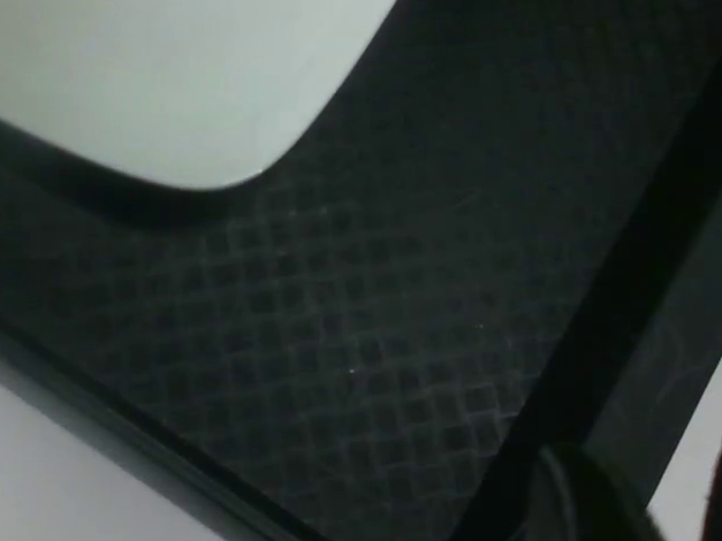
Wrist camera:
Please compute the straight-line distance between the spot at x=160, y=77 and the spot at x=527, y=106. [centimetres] 13.0 cm
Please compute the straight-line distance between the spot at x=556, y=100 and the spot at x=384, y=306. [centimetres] 10.0 cm
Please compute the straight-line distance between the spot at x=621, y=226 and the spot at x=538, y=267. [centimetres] 3.5 cm
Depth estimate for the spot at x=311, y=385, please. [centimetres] 32.8 cm
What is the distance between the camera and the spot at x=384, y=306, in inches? 13.4 in
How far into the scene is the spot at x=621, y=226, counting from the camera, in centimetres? 36.9 cm
